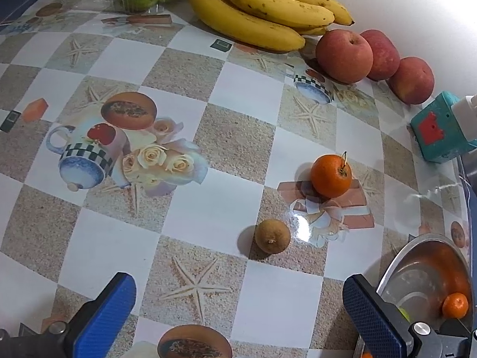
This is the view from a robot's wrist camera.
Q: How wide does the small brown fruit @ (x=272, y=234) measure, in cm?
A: ~2.5 cm
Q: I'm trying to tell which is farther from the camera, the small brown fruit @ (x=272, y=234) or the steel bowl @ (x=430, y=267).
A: the steel bowl
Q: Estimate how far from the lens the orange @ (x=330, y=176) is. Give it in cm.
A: ~18.6 cm
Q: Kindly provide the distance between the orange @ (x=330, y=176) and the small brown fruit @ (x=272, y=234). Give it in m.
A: ~0.068 m
